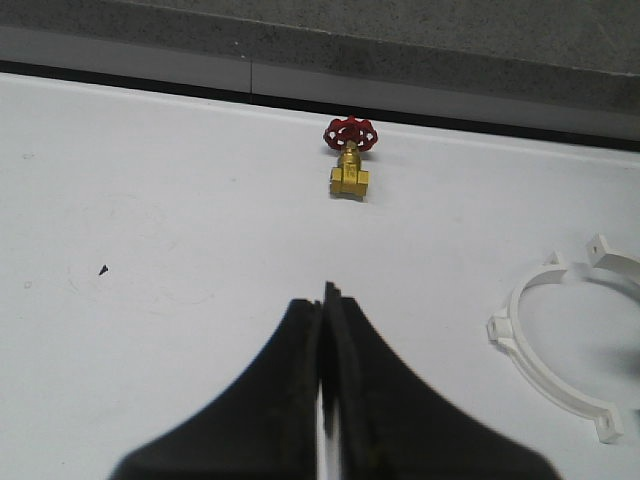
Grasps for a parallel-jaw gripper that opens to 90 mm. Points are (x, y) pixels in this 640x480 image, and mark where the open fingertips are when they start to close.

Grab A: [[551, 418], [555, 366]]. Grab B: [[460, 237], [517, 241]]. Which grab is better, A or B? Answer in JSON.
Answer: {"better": "A", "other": "misses"}

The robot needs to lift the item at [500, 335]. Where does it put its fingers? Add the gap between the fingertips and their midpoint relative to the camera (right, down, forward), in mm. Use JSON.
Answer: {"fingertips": [[476, 328], [527, 333]], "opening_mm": 41, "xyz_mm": [140, 88, 381]}

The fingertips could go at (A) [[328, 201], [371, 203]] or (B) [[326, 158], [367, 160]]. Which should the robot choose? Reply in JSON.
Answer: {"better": "B", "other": "slips"}

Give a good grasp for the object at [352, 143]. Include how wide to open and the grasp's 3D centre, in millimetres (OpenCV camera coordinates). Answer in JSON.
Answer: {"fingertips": [[326, 160], [369, 164]], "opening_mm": 41, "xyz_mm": [26, -53, 469]}

